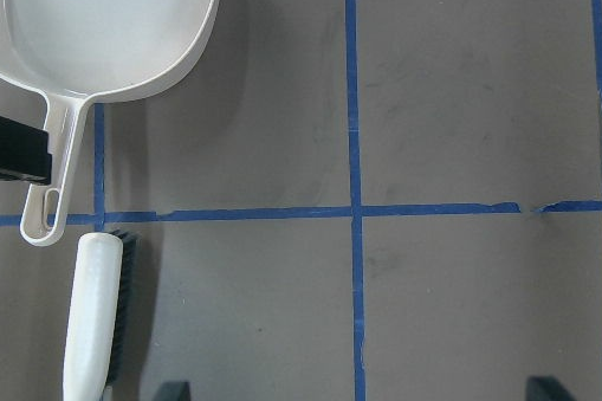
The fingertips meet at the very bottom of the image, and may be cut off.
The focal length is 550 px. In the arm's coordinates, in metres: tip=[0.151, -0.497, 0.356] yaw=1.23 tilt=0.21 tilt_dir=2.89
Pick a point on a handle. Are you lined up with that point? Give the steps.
Handle: at (64, 122)
Going straight down, the gripper lands at: (337, 296)
Gap right in the image ≈ -0.228 m
Gap up in the image ≈ 0.155 m
Image right, in the arm's axes = (cos(yaw), sin(yaw)) = (cos(1.23), sin(1.23)) = (0.334, 0.942)
Image up, in the arm's axes = (-sin(yaw), cos(yaw)) = (-0.942, 0.334)
Move = gap right × image right + gap up × image up = -0.228 × (0.334, 0.942) + 0.155 × (-0.942, 0.334) = (-0.222, -0.163) m
Goal = tip + move = (0.151, -0.497) + (-0.222, -0.163) = (-0.071, -0.660) m
Length of the move = √((-0.222)² + (-0.163)²) = 0.275 m
Lined up (within 0.02 m)? 0.275 ≥ 0.02, so no
